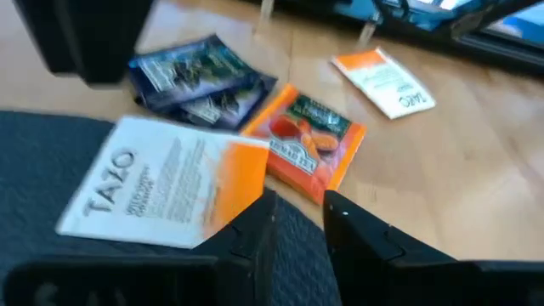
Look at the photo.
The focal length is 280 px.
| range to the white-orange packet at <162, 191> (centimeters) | 12.8 |
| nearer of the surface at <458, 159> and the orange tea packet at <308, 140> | orange tea packet at <308, 140> |
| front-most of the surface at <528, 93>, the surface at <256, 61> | surface at <256, 61> |
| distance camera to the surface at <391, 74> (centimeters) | 25.3 |
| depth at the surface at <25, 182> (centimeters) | 11.9 |
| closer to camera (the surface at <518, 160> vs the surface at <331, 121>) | surface at <331, 121> |
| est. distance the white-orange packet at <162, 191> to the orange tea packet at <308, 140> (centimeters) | 8.9 |
